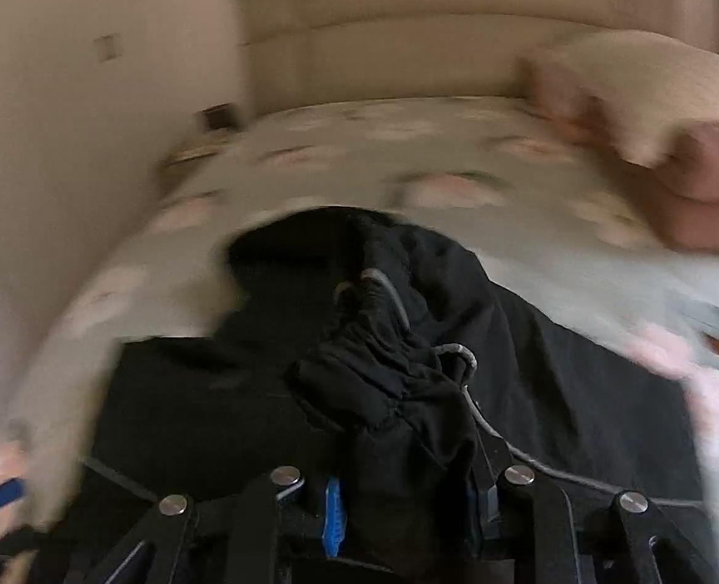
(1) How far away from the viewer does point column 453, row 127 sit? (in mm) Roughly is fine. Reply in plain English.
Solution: Point column 453, row 127 lies at roughly 1032 millimeters from the camera.
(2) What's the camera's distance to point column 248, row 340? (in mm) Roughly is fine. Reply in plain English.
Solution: Point column 248, row 340 sits 428 millimeters from the camera.
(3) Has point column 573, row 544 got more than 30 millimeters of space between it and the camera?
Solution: Yes
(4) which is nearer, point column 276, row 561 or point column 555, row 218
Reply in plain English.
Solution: Of the two, point column 276, row 561 and point column 555, row 218, the one nearest the camera is point column 276, row 561.
